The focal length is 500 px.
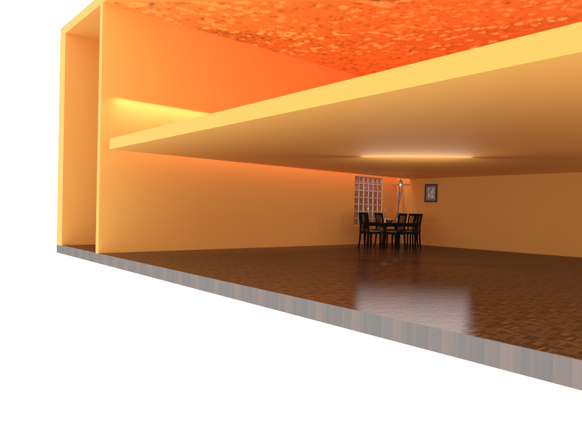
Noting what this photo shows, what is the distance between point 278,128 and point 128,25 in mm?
4669

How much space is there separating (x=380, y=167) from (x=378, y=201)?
10.2 feet

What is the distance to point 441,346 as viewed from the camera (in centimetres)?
347

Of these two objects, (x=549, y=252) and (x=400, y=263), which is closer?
(x=400, y=263)

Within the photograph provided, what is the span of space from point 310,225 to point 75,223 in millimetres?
5010

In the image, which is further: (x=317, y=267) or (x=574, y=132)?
(x=317, y=267)

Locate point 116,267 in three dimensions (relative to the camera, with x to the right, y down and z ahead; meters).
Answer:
(-2.73, 0.76, 7.88)

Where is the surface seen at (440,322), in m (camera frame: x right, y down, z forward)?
(1.09, 0.76, 3.69)

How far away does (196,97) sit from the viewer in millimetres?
9621

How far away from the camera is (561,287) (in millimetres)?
5687

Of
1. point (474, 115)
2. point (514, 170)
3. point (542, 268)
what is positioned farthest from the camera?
point (514, 170)

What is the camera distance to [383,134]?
5.89m

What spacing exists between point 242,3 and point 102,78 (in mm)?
2669

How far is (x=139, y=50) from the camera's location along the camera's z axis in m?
8.86

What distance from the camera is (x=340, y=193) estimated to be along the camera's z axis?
40.2 ft

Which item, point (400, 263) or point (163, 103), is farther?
point (163, 103)

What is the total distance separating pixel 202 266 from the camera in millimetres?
6971

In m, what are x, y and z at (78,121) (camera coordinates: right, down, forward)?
(-4.29, -1.95, 10.16)

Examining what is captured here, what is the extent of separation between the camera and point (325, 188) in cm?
1192

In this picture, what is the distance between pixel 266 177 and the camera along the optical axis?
1076cm

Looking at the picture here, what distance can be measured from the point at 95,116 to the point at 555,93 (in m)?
9.00

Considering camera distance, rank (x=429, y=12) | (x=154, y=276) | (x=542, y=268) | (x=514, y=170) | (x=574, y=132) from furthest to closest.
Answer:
(x=514, y=170)
(x=429, y=12)
(x=542, y=268)
(x=154, y=276)
(x=574, y=132)

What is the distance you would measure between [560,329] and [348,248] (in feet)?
24.4
